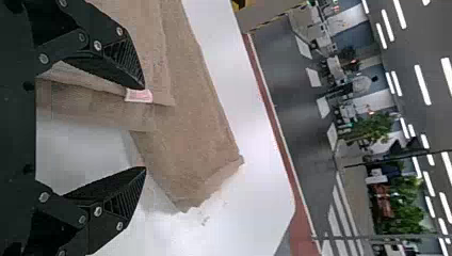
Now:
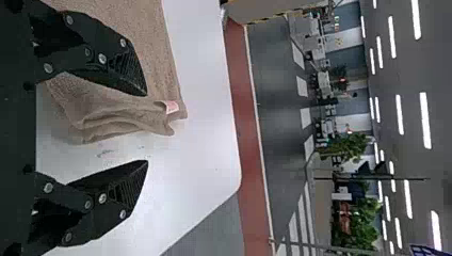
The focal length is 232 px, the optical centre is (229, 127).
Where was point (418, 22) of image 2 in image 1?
out of view
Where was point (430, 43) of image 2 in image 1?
[442, 5]
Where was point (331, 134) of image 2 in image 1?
[352, 118]
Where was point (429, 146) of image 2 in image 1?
out of view
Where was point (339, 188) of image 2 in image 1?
[372, 171]
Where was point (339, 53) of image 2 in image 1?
[344, 35]
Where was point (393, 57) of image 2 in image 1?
[404, 27]
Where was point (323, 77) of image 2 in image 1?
[333, 62]
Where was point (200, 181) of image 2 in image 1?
[266, 213]
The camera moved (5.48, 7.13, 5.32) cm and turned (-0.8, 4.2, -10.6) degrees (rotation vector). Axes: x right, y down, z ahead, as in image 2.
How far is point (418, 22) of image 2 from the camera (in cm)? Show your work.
In image 1: out of view, so can't triangulate
Estimated depth ≈ 501.9 cm
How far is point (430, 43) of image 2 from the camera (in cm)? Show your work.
In image 1: (442, 5)
Lens distortion: small
Without the rotation = (442, 5) rotated by (0.8, -4.2, 10.6) degrees = (431, 46)
Disparity in y = 46 - 43 = 3 px, too small to triangulate
Estimated depth ≈ 459.7 cm
